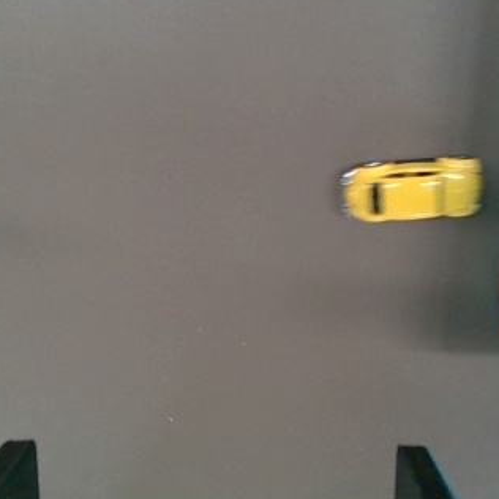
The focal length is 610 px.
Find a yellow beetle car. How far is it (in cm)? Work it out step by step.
Location: (405, 190)
Edges: (343, 194), (482, 184)
Size in pixels = sqrt((482 - 343)^2 + (194 - 184)^2) = 139 px
Real size: about 11.0 cm
Depth = focal length * real size / size in pixels = 610 * 11.0 / 139 = 48.3 cm
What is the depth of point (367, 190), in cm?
48.4
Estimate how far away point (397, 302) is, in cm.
53.9
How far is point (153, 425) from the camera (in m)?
0.593
